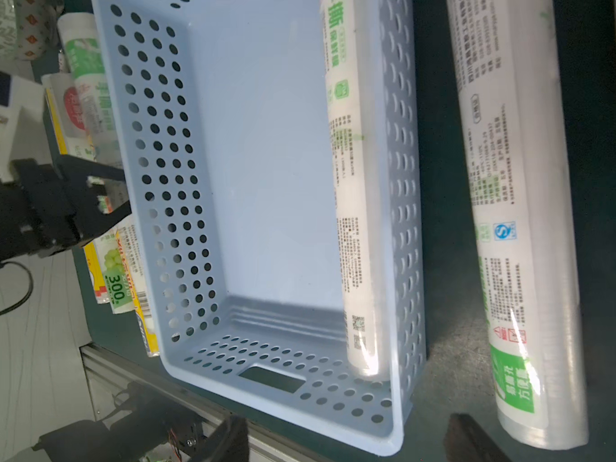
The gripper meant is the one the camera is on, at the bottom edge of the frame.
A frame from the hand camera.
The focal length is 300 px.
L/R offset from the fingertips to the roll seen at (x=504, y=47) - right 7.4 centimetres
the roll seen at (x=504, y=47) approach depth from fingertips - 11.5 centimetres
